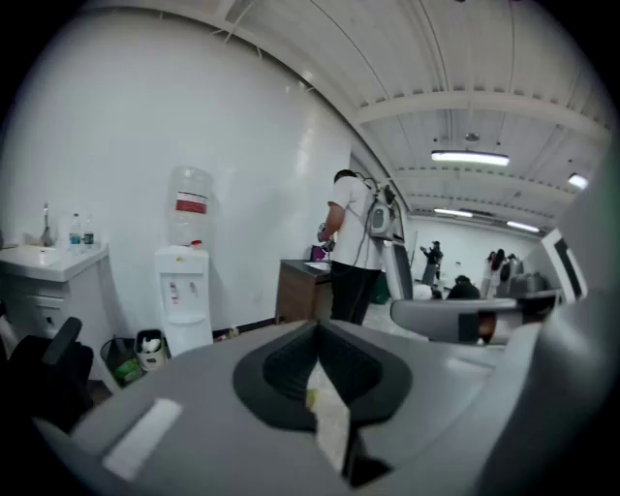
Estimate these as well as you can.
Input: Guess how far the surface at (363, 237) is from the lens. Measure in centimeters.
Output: Approx. 80.2 centimeters.
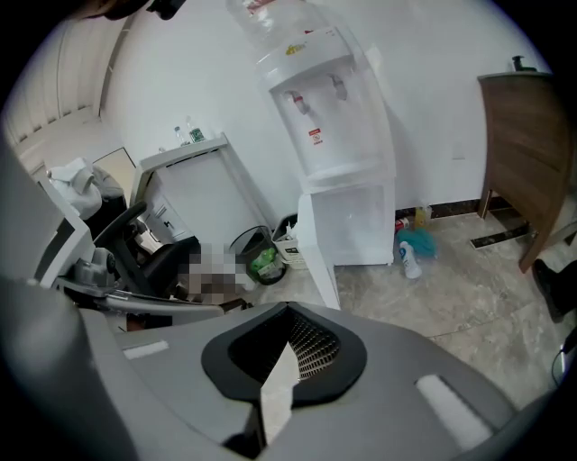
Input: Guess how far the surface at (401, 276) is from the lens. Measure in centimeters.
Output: Approx. 43.0 centimeters.
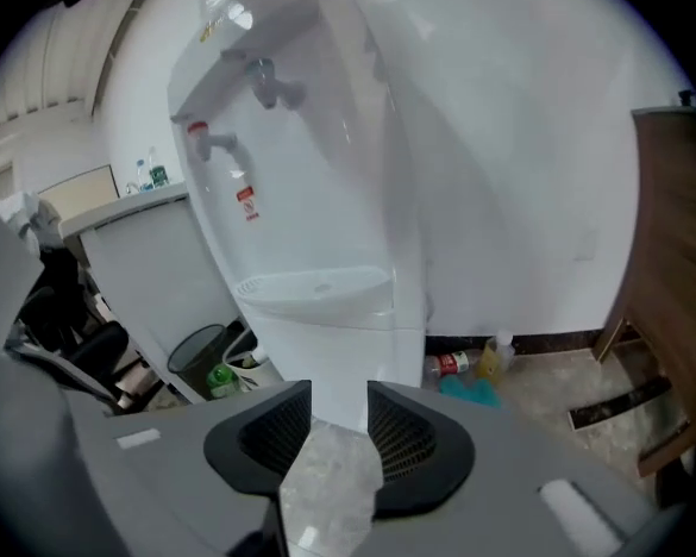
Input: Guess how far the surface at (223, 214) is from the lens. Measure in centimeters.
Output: Approx. 21.6 centimeters.
